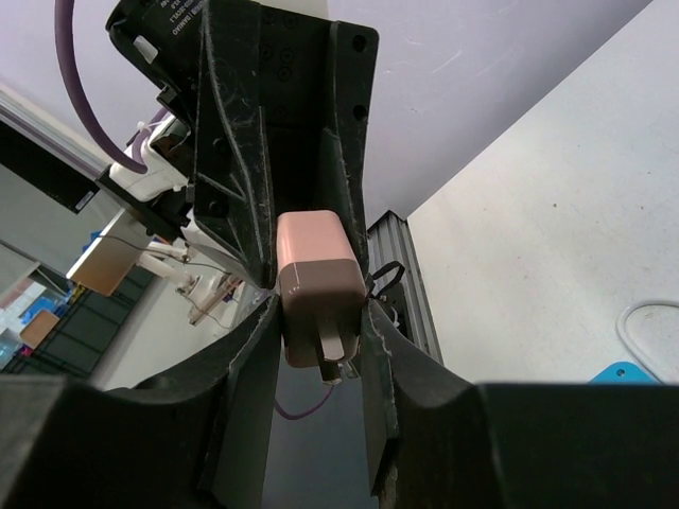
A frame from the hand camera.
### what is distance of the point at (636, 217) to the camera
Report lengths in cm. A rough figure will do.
The depth is 41 cm.

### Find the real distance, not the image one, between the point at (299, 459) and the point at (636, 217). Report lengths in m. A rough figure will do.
~0.53 m

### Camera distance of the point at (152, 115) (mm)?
Looks like 780 mm.

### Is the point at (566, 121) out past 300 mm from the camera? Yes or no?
Yes

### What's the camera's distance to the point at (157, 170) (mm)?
Its depth is about 411 mm.

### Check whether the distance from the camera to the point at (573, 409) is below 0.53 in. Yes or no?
No

